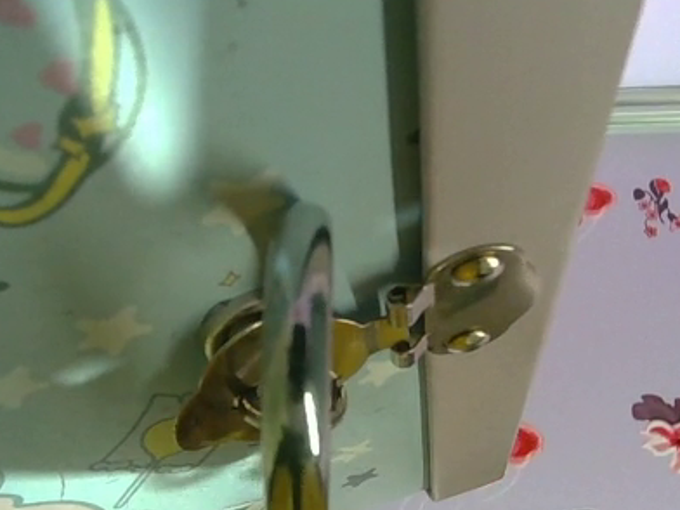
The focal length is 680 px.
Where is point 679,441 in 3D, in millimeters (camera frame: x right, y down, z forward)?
(307, 169, 622)

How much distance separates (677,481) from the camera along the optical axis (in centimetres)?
60.5

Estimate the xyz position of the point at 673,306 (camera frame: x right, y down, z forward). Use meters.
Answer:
(0.326, 0.051, 0.682)

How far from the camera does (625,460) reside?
0.619 meters

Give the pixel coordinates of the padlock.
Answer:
(297, 342)

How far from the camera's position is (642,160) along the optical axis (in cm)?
76.2

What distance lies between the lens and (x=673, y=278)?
27.37 inches

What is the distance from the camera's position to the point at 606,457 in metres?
0.622

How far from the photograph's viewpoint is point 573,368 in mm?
664

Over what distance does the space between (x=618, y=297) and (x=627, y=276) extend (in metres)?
0.025

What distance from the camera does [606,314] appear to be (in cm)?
68.6

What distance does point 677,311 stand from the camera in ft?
2.227
